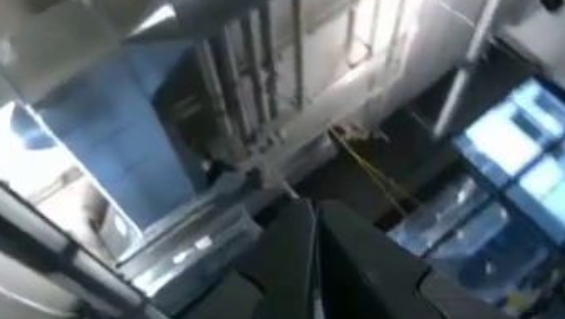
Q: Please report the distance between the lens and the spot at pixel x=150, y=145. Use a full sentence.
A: In this image, the depth of the spot at pixel x=150, y=145 is roughly 2248 mm.
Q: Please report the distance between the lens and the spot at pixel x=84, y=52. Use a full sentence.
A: In this image, the depth of the spot at pixel x=84, y=52 is roughly 1701 mm.
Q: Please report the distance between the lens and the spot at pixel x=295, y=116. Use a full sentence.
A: In this image, the depth of the spot at pixel x=295, y=116 is roughly 3018 mm.
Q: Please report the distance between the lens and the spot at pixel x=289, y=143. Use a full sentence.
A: In this image, the depth of the spot at pixel x=289, y=143 is roughly 3145 mm.
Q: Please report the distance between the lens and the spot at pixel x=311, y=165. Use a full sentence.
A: In this image, the depth of the spot at pixel x=311, y=165 is roughly 3555 mm.
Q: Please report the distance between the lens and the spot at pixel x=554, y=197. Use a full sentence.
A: In this image, the depth of the spot at pixel x=554, y=197 is roughly 3509 mm.
